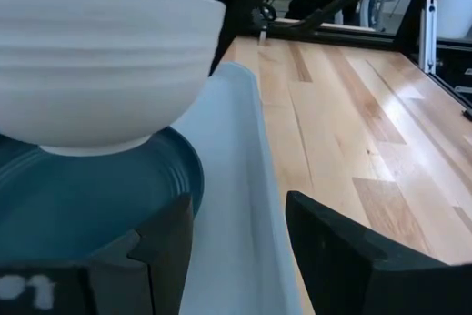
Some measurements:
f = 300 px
in the frame, does the tray at (241, 283) sit left or right of the bowl at (71, 65)?
Answer:
right
From where the camera sits, is the bowl at (71, 65) closer or farther than the tray at (241, 283)?
Answer:
closer
Vertically in the image, from the tray at (241, 283) to the bowl at (71, 65): up or down?
Answer:
up
